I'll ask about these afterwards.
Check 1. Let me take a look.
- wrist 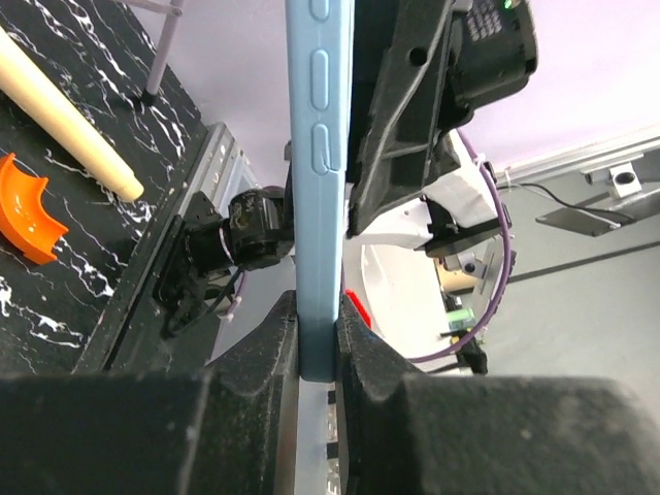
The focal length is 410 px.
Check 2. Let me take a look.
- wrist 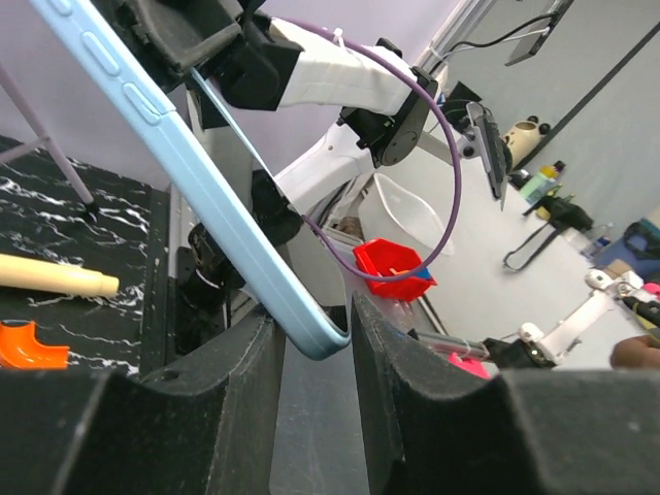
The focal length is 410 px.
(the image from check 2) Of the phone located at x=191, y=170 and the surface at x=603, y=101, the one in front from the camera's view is the phone located at x=191, y=170.
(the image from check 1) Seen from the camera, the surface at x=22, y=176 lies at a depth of 12.7 in.
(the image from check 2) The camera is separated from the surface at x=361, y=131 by 19.4 in.
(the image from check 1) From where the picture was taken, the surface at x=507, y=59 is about 9.3 in away.
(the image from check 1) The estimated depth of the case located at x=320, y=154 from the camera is 3.7 in.
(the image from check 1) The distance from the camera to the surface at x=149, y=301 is 17.3 in.
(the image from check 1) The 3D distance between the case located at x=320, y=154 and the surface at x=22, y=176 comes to 13.2 in.
